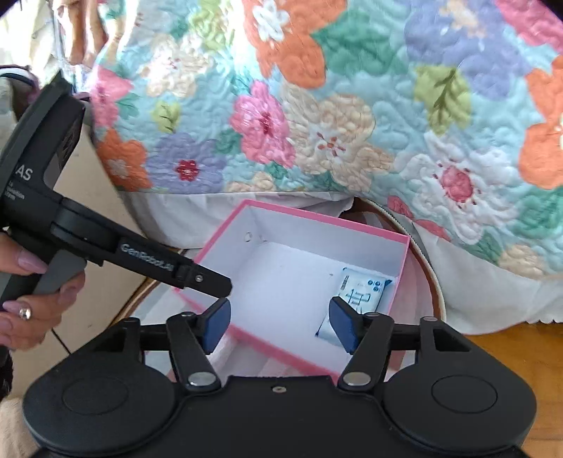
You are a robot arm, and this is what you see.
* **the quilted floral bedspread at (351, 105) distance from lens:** 243 millimetres
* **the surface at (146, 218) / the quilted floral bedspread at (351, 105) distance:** 518 millimetres
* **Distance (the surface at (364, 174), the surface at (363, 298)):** 184 millimetres
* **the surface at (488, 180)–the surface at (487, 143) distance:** 38 millimetres
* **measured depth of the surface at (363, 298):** 380 millimetres
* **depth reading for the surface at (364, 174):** 319 millimetres
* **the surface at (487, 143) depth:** 163 millimetres
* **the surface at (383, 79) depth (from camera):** 201 millimetres
